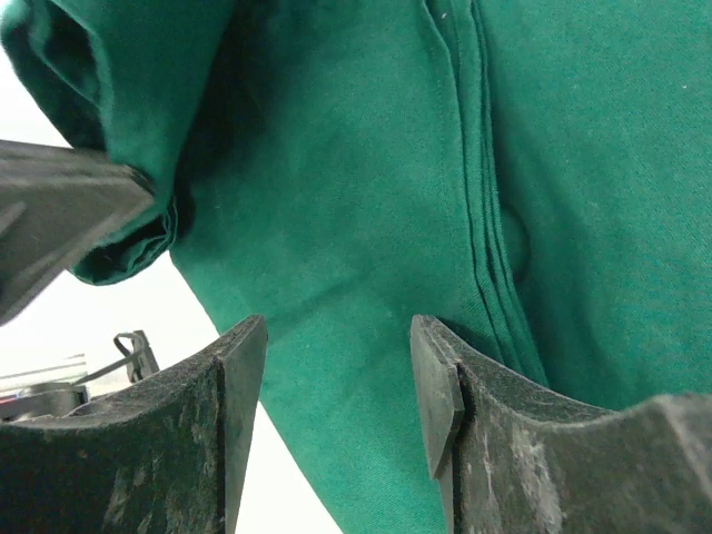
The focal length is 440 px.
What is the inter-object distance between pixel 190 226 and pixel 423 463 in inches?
7.54

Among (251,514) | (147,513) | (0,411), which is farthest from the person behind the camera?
(0,411)

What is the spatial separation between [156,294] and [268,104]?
348 millimetres

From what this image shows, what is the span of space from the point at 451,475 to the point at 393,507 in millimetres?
96

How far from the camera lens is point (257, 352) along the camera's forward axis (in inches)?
5.31

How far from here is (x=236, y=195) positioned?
0.783ft

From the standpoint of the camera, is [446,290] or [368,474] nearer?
[446,290]

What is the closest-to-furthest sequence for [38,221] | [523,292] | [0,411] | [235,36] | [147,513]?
[147,513] < [38,221] < [523,292] < [235,36] < [0,411]

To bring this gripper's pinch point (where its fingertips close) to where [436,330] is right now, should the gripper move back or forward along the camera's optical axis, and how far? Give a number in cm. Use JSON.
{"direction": "back", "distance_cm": 2.5}

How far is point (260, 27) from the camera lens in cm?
21.0

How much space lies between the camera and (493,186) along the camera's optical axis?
0.138m

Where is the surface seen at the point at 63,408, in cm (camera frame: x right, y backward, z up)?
(-28.2, -41.5, -13.4)

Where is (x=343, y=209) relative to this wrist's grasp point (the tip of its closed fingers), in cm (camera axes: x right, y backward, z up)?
(0.1, -3.2, 4.3)

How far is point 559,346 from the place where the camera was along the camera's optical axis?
0.162m

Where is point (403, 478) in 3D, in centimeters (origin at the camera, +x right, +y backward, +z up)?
(1.8, -16.9, -8.2)

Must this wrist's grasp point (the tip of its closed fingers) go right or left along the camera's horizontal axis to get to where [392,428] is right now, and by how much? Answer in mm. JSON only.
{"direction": "right", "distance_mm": 20}

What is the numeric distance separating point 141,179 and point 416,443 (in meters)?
0.137

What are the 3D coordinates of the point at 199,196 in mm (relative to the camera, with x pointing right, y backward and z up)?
(-93, -256, 43)

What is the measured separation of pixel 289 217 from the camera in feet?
0.685

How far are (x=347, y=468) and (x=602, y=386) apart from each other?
0.356 feet

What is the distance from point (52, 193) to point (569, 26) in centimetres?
18.5

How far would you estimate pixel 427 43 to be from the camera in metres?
0.169

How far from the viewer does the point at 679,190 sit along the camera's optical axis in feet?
0.441

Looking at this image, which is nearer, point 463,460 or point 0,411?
point 463,460

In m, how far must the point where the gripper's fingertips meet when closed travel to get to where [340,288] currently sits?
0.039

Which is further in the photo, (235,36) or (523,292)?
(235,36)

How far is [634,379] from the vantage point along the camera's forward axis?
14.7cm
